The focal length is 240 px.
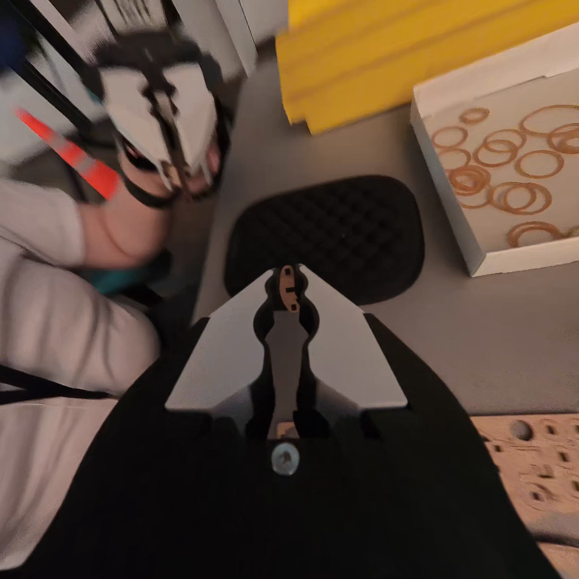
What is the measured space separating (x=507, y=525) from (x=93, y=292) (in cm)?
46.2

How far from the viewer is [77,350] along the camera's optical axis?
11.74 inches

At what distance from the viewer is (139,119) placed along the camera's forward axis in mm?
130

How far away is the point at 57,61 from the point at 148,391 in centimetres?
305.6

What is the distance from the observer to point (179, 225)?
60.48 inches

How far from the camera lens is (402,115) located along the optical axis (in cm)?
26.0

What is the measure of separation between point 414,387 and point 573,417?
5.39 inches

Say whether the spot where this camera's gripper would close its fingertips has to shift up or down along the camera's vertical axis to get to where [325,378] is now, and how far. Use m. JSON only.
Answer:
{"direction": "down", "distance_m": 0.039}

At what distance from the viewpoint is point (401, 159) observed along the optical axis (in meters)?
0.24

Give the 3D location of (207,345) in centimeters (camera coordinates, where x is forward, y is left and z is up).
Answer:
(8.2, 2.8, -1.9)

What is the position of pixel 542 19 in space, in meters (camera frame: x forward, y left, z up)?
(0.200, -0.209, 0.222)

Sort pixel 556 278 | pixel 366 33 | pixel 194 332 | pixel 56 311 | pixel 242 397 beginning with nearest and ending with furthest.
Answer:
pixel 242 397 → pixel 194 332 → pixel 556 278 → pixel 366 33 → pixel 56 311

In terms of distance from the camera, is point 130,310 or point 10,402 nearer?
point 10,402

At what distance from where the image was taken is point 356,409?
0.208 feet

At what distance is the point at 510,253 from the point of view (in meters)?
0.15

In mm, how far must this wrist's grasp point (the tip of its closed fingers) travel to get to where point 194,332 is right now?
79

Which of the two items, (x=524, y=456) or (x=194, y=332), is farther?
(x=524, y=456)

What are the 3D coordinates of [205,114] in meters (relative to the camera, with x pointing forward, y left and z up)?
(0.144, 0.050, 0.104)

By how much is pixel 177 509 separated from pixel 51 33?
0.69m

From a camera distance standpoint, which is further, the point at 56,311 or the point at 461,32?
the point at 56,311

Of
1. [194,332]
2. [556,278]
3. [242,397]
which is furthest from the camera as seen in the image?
[556,278]

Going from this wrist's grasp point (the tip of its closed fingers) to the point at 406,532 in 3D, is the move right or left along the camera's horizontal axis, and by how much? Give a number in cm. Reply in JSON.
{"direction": "right", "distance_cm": 2.1}

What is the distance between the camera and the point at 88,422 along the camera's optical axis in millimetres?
281

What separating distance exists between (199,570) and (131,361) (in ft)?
1.22

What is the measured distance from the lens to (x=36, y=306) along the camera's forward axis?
0.926 feet

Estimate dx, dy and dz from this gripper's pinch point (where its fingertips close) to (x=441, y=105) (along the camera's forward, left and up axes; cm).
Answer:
(8.6, -15.1, 16.8)

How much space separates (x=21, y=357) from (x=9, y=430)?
0.07m
